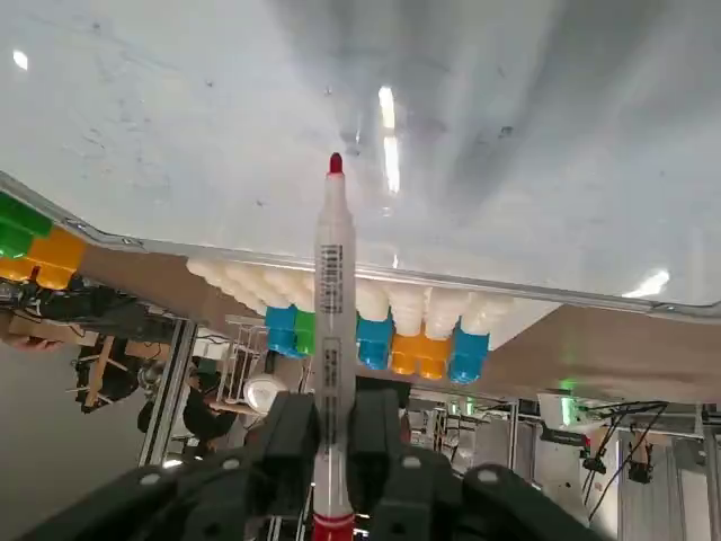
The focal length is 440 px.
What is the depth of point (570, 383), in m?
1.00
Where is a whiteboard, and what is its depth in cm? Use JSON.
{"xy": [507, 135], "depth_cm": 14.5}
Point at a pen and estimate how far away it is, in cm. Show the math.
Position in the image: (328, 327)
Edge pixels: (316, 346), (355, 346)
Span in the image = 355 - 316 = 39 px
Real span ≈ 1.1 cm
Distance from the camera = focal length × real span / span in the image = 440 × 1.1 / 39 = 12.4 cm
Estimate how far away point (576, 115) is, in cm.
13.1
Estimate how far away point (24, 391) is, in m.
3.31
